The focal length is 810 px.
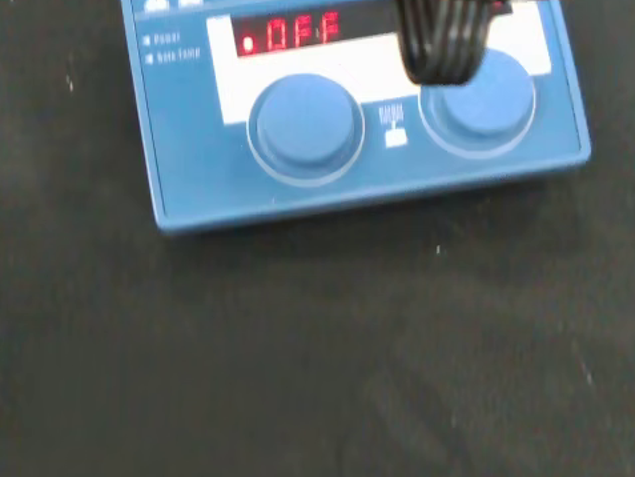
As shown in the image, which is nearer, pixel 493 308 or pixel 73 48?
pixel 493 308

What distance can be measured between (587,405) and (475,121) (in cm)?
10.3

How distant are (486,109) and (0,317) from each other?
0.617 ft

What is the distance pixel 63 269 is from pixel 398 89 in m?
0.14

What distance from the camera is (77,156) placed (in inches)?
12.63

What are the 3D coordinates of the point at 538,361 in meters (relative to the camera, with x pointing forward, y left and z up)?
(0.286, -0.076, -0.043)

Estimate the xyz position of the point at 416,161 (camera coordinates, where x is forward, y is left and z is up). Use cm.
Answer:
(28.8, -3.5, 2.7)

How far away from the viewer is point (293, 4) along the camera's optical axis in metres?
0.30

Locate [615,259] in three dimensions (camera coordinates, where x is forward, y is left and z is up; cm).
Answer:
(30.4, -10.8, -0.8)

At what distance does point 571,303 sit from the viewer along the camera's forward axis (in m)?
0.30

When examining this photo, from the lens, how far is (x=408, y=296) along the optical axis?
29.6 centimetres

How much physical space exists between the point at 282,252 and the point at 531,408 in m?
0.10

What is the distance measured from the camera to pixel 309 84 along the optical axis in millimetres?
289

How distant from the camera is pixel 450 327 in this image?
291 mm

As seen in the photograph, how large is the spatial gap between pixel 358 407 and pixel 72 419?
0.10 metres

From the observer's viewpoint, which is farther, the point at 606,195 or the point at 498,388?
the point at 606,195

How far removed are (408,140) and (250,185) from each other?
5.8 cm

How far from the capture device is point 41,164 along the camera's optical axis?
319 millimetres

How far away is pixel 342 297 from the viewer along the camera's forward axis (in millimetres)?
296

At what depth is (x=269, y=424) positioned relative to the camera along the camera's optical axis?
27.5 centimetres
